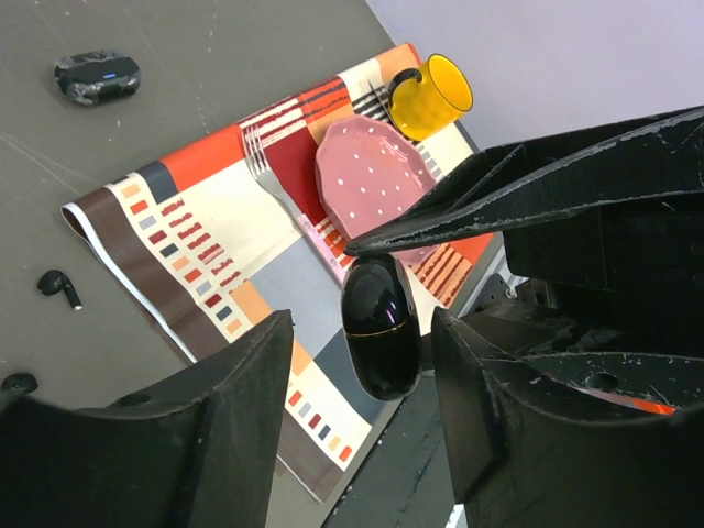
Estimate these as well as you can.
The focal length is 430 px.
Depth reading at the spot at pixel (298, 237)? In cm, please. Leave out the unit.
43.9
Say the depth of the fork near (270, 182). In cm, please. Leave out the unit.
43.9
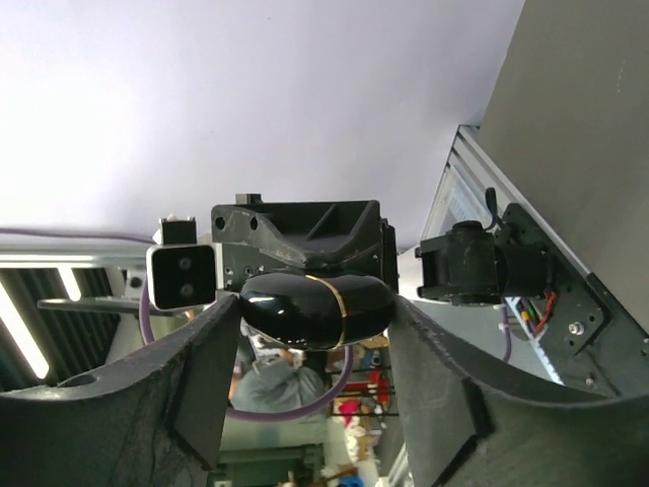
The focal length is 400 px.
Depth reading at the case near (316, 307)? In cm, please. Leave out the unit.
12.1
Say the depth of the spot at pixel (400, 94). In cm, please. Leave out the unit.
62.7
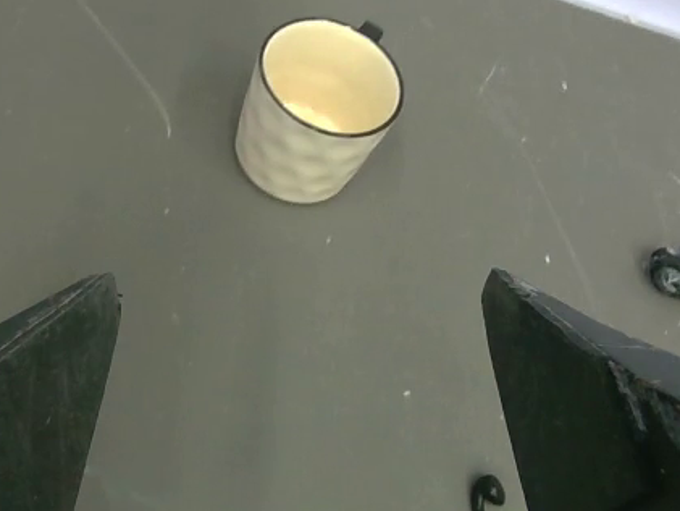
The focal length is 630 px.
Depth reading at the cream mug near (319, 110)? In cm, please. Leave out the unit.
41.9
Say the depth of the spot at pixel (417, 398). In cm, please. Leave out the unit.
38.9
